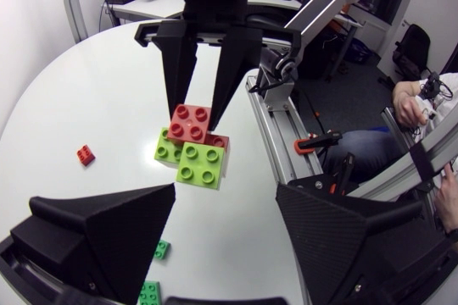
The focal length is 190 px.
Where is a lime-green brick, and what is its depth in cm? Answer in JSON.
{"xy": [202, 157], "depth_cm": 14.1}
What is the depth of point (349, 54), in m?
1.98
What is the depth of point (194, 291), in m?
0.23
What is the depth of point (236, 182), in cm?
34.2
